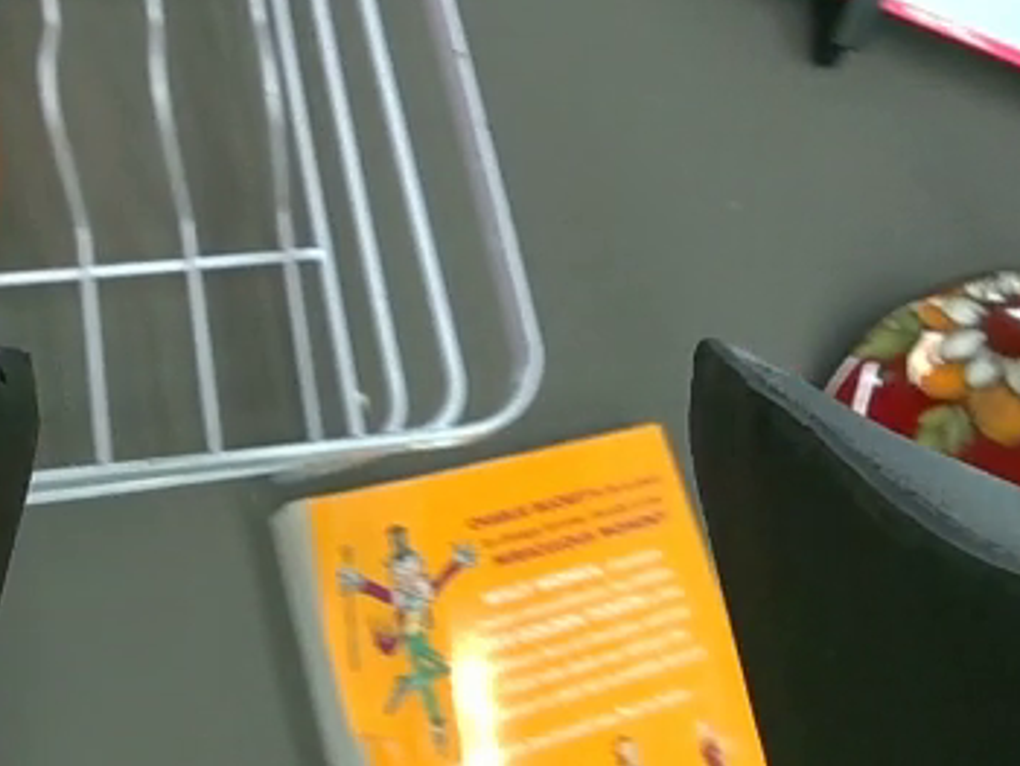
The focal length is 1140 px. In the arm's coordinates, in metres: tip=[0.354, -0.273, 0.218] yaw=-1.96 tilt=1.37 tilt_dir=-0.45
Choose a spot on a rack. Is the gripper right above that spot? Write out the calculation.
Rack: pixel (249, 254)
Where the gripper would land: (181, 617)
Offset right in the picture ~ 0.013 m
Offset up in the picture ~ 0.111 m
Picture right, in the arm's axes = (cos(yaw), sin(yaw)) = (cos(-1.96), sin(-1.96)) = (-0.379, -0.925)
Picture up, in the arm's axes = (-sin(yaw), cos(yaw)) = (0.925, -0.379)
Move = offset right * picture right + offset up * picture up = 0.013 * (-0.379, -0.925) + 0.111 * (0.925, -0.379) = (0.098, -0.054) m
Goal = tip + move = (0.354, -0.273) + (0.098, -0.054) = (0.452, -0.327) m
Distance to move = sqrt(0.098**2 + (-0.054)**2) = 0.112 m
Lined up (within 0.02 m)? 0.112 >= 0.02, so no
